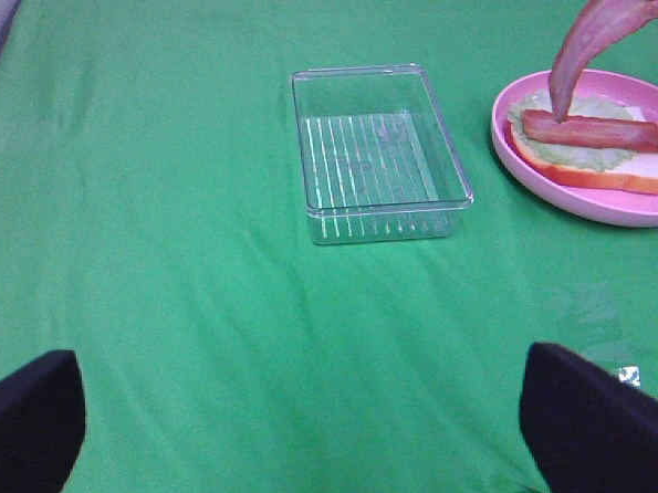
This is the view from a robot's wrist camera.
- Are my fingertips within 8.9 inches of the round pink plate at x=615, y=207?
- Nope.
